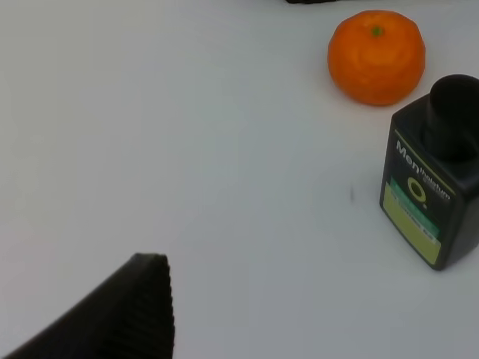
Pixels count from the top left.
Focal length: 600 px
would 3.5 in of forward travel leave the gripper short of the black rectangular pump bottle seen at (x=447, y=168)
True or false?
True
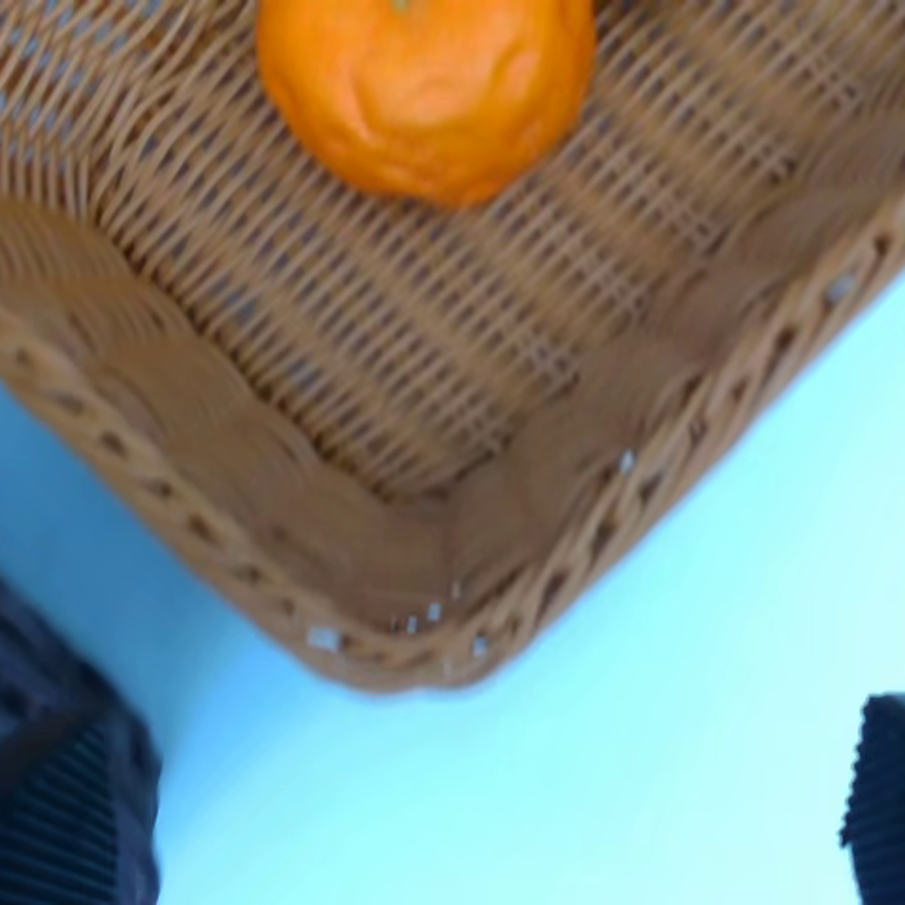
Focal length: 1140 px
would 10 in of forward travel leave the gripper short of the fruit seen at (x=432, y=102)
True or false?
False
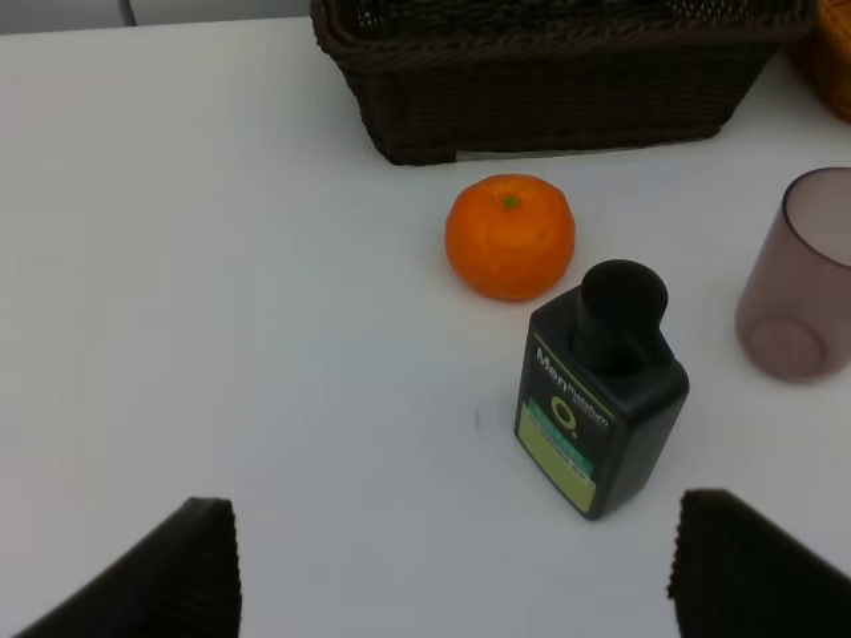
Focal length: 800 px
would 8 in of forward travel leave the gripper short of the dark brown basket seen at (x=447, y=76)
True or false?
True
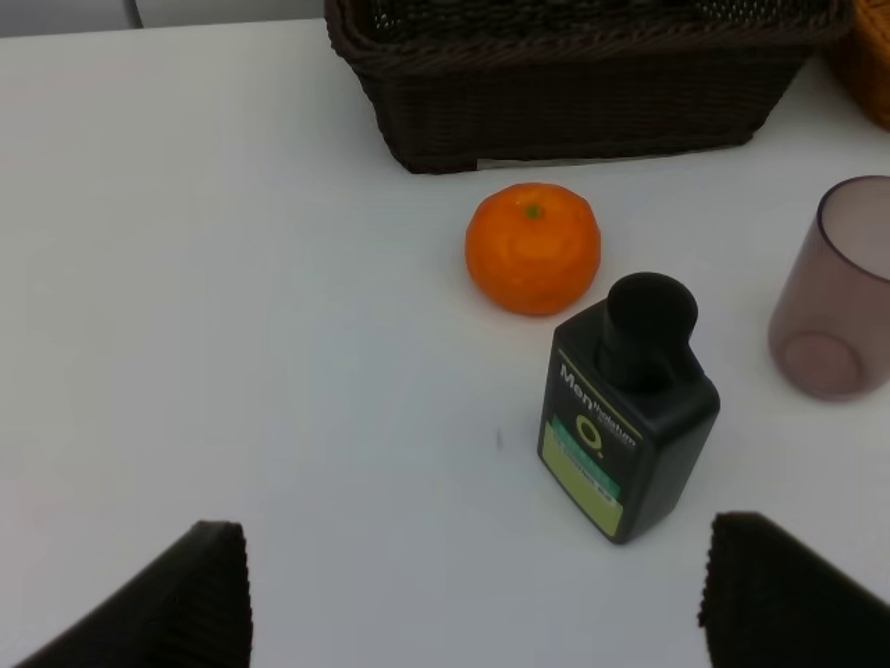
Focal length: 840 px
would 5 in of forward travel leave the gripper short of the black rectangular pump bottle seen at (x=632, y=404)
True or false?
True
